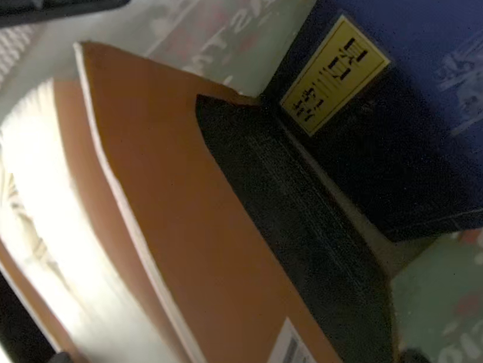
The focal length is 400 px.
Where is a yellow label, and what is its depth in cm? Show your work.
Location: (346, 62)
Endpoints: (311, 58), (350, 99)
Span in the image = √((350 - 311)² + (99 - 58)²) = 57 px
Real span ≈ 3.0 cm
Distance from the camera = focal length · real span / span in the image = 400 · 3.0 / 57 = 21.1 cm
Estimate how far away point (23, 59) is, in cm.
8.9
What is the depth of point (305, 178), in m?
0.235
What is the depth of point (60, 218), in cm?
7.9
